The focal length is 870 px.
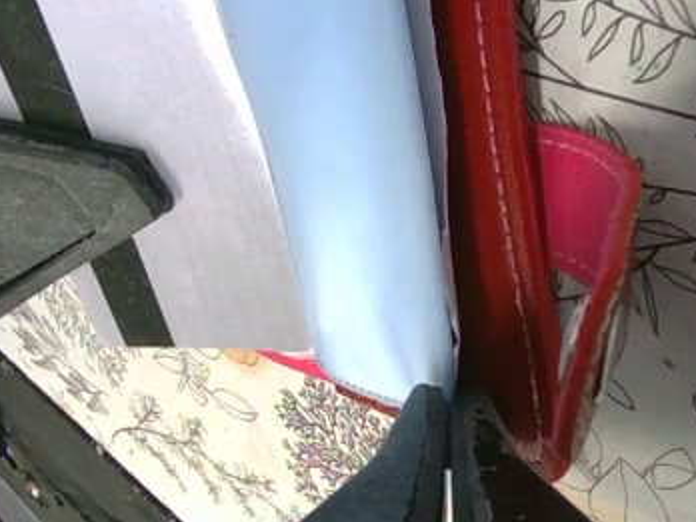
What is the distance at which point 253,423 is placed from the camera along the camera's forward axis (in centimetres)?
22.8

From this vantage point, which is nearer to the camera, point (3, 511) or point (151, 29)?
point (151, 29)

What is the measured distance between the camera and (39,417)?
38.7 centimetres

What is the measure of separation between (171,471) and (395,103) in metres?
0.205

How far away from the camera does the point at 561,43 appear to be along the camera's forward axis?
109 millimetres

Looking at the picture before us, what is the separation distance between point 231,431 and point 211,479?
3.5 centimetres

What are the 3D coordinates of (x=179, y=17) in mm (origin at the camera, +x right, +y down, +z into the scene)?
(-28, -41, 153)

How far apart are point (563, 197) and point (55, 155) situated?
0.330 ft

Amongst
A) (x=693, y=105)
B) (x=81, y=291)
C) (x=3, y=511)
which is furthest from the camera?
(x=3, y=511)

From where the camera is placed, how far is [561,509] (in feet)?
0.282

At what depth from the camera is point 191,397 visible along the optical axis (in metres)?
0.253

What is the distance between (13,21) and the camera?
0.165 m

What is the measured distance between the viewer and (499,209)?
0.121m

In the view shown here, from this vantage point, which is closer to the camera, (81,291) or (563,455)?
(563,455)

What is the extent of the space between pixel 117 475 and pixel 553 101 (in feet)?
0.898

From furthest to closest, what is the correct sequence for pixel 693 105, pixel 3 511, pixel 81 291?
pixel 3 511 → pixel 81 291 → pixel 693 105

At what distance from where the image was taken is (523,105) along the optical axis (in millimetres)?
114

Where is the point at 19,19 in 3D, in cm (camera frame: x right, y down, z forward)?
(-5.8, -4.3, 16.5)

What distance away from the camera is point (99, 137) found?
17.4 centimetres

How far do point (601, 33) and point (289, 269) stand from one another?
0.271 ft

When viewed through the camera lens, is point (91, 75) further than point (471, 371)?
Yes

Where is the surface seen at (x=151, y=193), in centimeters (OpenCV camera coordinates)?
(-3.7, -1.3, 17.3)

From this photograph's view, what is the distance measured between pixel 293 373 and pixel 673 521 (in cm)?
9.7
